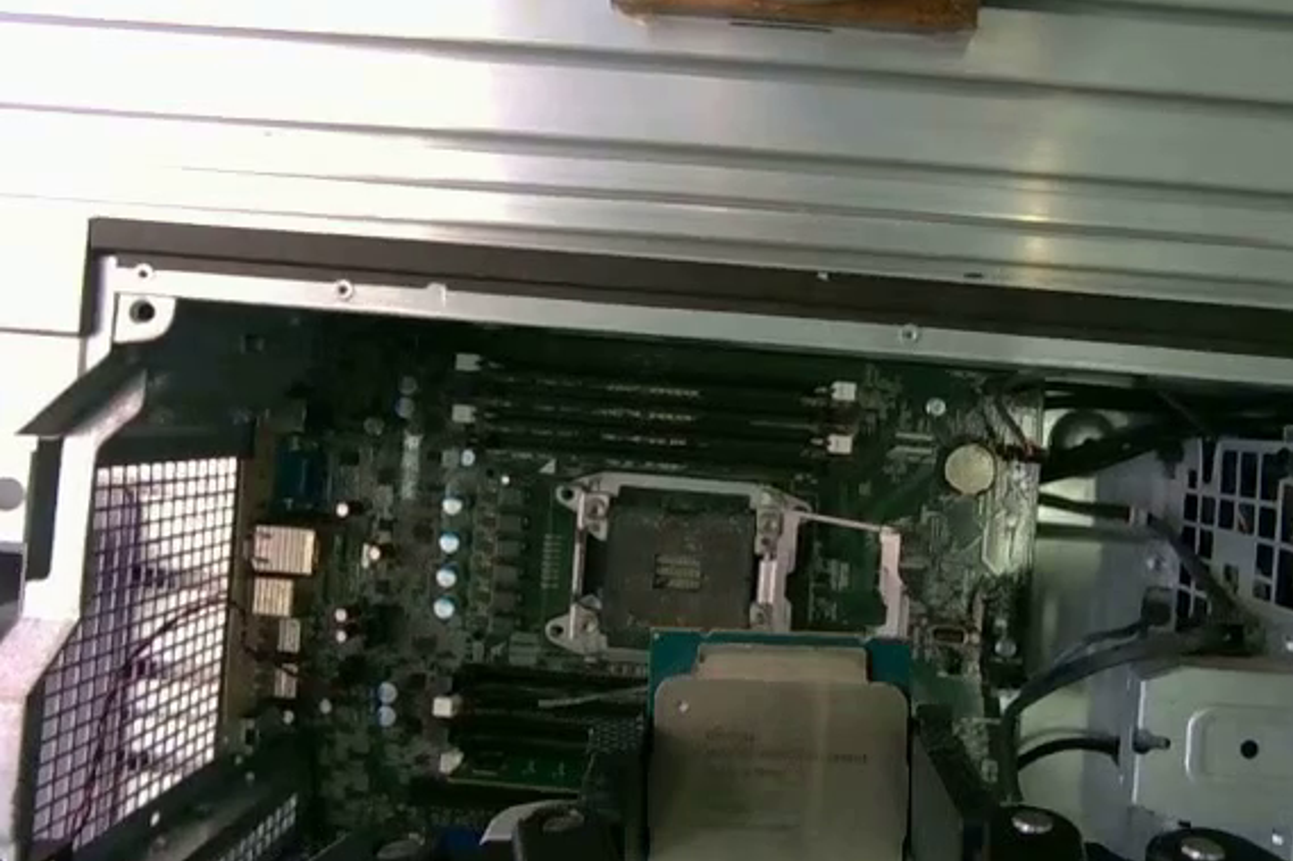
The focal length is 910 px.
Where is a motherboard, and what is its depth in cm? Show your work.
Location: (523, 503)
Edges: (252, 568), (1023, 619)
Size in pixels = sqrt((1023 - 252)^2 + (619 - 568)^2) = 773 px
Physical size ≈ 30.0 cm
Distance from the camera = focal length * physical size / size in pixels = 910 * 30.0 / 773 = 35.3 cm
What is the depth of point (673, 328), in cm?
21.8
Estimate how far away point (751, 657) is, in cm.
15.6
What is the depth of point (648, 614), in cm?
36.2
